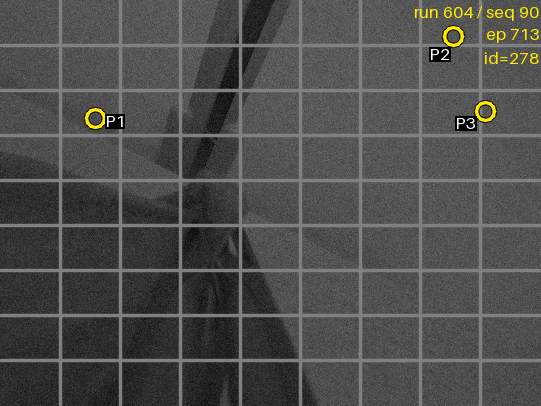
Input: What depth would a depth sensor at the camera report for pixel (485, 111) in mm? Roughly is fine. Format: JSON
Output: {"value_mm": 427}
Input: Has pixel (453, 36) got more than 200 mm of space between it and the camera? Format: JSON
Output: {"value": true}
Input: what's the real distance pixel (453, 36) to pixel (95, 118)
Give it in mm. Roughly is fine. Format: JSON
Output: {"value_mm": 462}
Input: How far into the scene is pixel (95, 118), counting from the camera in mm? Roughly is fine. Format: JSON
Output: {"value_mm": 461}
